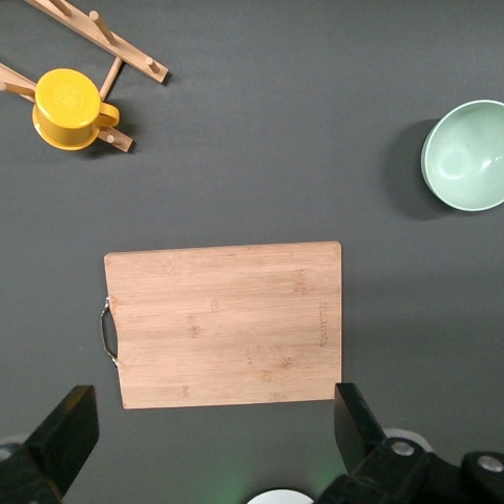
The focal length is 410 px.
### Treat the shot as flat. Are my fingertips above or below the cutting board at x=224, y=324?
below

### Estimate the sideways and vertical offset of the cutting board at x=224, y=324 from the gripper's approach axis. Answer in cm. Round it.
2 left, 7 down

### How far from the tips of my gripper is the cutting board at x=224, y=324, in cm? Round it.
42

